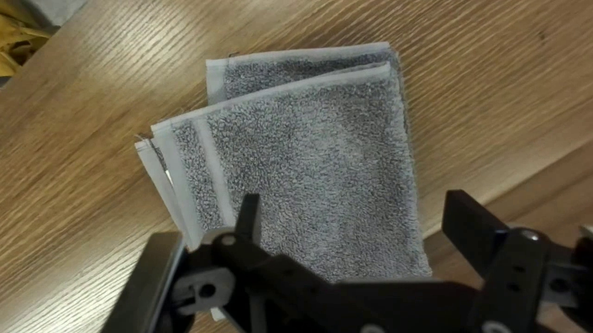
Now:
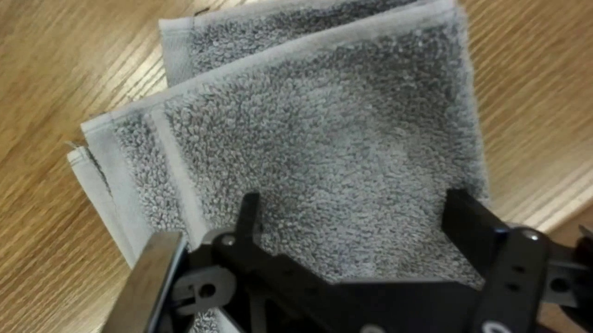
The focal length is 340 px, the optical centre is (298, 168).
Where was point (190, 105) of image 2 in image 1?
[224, 118]
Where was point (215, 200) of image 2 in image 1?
[236, 180]
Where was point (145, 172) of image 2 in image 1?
[191, 159]
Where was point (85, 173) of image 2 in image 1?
[147, 156]
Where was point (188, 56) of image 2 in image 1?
[223, 83]
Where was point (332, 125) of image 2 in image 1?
[315, 136]
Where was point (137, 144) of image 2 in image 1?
[187, 141]
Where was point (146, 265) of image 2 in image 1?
on the gripper
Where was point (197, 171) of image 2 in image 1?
[226, 160]
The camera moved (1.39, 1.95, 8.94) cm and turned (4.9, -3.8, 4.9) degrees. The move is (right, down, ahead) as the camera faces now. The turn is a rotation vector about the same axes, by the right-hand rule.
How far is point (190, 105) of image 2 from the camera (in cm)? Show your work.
Same point in image 1: (224, 118)
Lens distortion: small
Corrected for the turn = (224, 118) rotated by (-4.9, 3.8, -4.9) degrees = (245, 153)
Parallax in x = 245 − 190 = 55 px
Pixels from centre = 245 − 298 = -53 px
Depth = (focal length × move right − pixels from centre × move ahead) ÷ parallax = (340 × 1.39 − (-53) × 8.94) ÷ 55 = (472.6 − (-473.82)) ÷ 55 = 946.42 ÷ 55 = 17.2 cm
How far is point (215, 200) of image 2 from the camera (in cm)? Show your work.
Same point in image 1: (236, 180)
Lens distortion: small
Corrected for the turn = (236, 180) rotated by (-4.9, 3.8, -4.9) degrees = (261, 213)
Parallax in x = 261 − 215 = 46 px
Pixels from centre = 261 − 298 = -37 px
Depth = (focal length × move right − pixels from centre × move ahead) ÷ parallax = (340 × 1.39 − (-37) × 8.94) ÷ 46 = (472.6 − (-330.78)) ÷ 46 = 803.38 ÷ 46 = 17.5 cm
